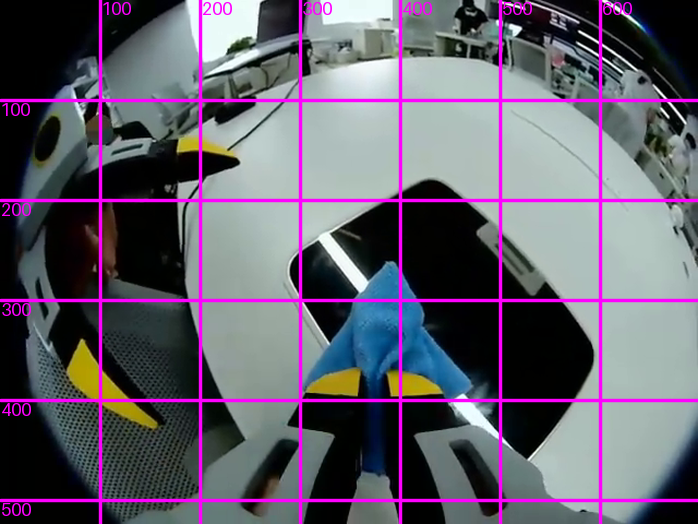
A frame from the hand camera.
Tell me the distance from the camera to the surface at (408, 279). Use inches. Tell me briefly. I'd estimate 6.2 inches.
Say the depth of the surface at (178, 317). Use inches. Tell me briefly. Around 6.2 inches.
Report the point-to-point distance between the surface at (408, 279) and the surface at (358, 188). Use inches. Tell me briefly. approx 4.0 inches
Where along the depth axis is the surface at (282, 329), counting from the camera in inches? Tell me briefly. About 5.9 inches.
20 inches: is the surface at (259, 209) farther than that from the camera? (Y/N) N
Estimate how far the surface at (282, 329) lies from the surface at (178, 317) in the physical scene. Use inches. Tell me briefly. That's roughly 4.4 inches.
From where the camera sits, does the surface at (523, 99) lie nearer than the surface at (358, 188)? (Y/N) N
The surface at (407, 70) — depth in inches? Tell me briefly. Approximately 16.7 inches.
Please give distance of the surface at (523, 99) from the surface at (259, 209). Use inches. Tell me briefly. My estimate is 25.5 inches.
